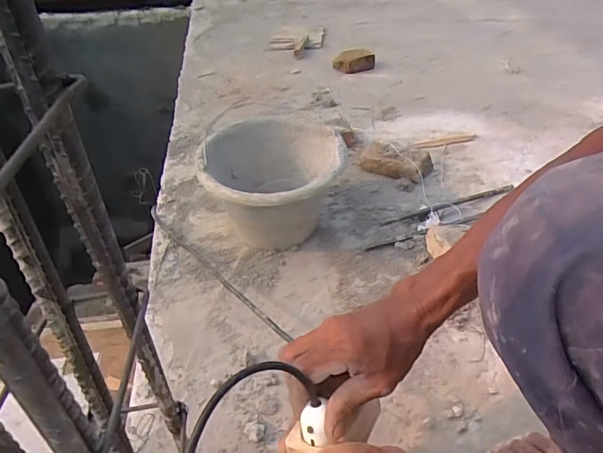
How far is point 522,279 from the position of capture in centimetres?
20.3

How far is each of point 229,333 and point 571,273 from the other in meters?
0.56

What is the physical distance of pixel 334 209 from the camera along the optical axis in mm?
914

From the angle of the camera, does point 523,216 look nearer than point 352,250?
Yes

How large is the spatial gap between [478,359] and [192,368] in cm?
39.6

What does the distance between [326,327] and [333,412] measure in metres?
0.07

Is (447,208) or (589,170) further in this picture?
(447,208)

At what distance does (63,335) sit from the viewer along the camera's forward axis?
1.054 ft

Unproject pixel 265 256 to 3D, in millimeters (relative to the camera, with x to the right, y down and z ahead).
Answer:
(-65, 55, 818)

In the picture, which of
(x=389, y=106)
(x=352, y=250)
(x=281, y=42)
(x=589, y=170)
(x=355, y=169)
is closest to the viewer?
(x=589, y=170)

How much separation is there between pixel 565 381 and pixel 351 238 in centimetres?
63.7

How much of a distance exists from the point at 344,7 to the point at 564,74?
3.977 feet

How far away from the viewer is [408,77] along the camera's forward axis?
1445mm

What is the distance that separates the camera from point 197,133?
49.23 inches

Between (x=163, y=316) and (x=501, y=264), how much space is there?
0.60m

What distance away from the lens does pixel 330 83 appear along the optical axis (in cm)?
146.5

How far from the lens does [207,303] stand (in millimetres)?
731

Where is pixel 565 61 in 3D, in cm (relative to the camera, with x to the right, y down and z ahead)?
(85.4, -53.4, 147.4)

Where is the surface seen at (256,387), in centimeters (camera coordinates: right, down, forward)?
(-5.9, 21.4, 60.7)

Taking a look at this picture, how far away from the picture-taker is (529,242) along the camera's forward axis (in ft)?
0.67

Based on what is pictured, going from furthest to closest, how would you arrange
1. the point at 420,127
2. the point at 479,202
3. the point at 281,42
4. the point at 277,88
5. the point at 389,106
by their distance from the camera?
the point at 281,42, the point at 277,88, the point at 389,106, the point at 420,127, the point at 479,202

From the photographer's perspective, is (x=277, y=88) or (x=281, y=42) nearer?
(x=277, y=88)

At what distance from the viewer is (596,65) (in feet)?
4.71
